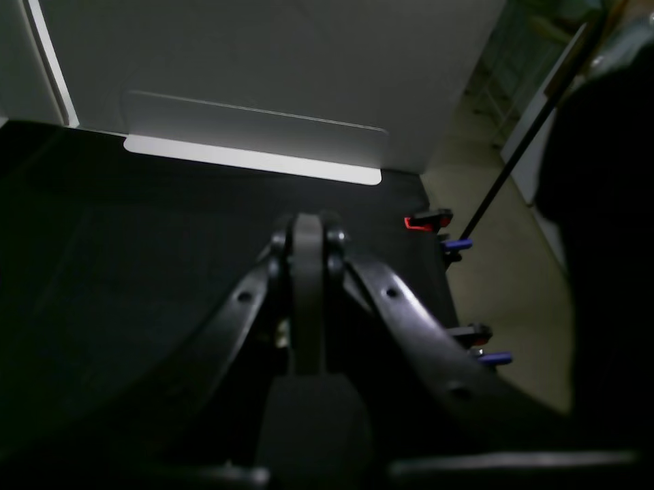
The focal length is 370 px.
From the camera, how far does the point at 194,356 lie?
0.208 ft

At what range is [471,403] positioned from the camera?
0.181ft

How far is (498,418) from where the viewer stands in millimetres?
53

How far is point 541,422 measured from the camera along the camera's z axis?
0.171 ft

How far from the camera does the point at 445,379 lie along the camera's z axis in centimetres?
5.9

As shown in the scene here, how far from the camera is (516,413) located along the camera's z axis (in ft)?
0.175
